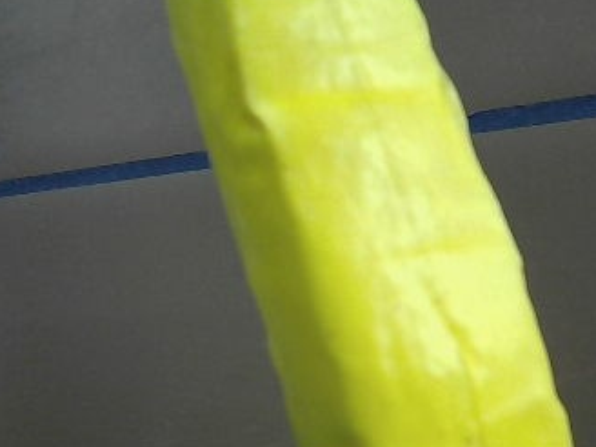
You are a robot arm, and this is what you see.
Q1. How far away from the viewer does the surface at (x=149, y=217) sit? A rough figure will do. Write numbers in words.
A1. Forty-seven centimetres.

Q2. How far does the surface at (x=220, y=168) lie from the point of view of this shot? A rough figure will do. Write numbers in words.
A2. Thirteen centimetres.

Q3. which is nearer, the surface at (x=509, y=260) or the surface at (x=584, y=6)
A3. The surface at (x=509, y=260).

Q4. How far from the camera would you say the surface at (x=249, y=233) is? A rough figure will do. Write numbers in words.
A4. Twelve centimetres.

